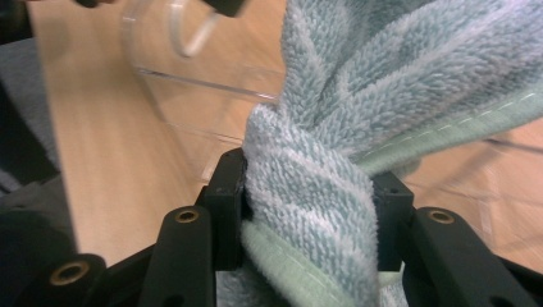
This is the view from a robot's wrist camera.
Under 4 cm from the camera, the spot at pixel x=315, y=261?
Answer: no
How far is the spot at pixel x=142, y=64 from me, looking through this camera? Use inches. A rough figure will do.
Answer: Approximately 12 in.
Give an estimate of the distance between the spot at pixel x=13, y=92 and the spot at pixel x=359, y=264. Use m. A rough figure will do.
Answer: Looks like 1.51 m.
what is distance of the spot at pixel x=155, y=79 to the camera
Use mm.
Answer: Roughly 295 mm.
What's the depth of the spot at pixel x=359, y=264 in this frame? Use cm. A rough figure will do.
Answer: About 7 cm from the camera.
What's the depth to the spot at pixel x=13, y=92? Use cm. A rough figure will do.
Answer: Its depth is about 111 cm.
